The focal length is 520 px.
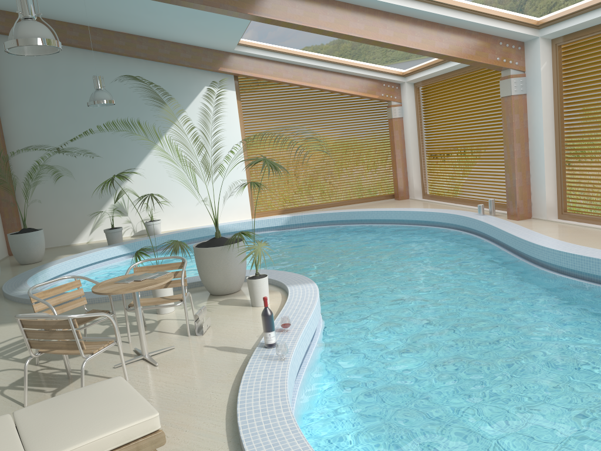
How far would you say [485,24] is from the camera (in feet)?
27.1

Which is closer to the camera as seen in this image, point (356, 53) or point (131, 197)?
point (131, 197)

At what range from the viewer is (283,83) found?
1312cm

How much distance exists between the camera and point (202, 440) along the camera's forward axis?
3244mm

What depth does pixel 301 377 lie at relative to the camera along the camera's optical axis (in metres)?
4.54

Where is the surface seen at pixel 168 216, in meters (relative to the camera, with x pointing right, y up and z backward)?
(-3.29, 0.23, -12.99)

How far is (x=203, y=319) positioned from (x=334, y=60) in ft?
29.8

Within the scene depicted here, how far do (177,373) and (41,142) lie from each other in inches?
385

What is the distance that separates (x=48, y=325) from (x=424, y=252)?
20.7 ft

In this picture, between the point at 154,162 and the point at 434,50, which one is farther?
the point at 154,162

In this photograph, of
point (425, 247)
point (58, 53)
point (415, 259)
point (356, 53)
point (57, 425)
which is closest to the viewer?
point (57, 425)

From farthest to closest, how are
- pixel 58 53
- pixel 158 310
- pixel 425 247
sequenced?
pixel 58 53, pixel 425 247, pixel 158 310

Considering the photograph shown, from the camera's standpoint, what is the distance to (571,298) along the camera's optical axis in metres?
5.79

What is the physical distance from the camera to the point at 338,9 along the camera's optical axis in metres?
8.06

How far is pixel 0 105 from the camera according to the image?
11802mm

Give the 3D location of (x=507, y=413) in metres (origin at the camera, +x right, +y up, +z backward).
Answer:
(1.45, -1.31, -3.63)

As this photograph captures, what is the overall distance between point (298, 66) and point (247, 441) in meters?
11.3

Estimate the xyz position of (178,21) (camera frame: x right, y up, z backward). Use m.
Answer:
(-2.44, 4.07, -10.40)

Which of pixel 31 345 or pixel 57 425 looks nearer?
pixel 57 425

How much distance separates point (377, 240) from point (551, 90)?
13.2 feet

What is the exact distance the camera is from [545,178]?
349 inches

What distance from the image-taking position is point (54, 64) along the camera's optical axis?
39.3 feet

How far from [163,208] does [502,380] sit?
1028cm
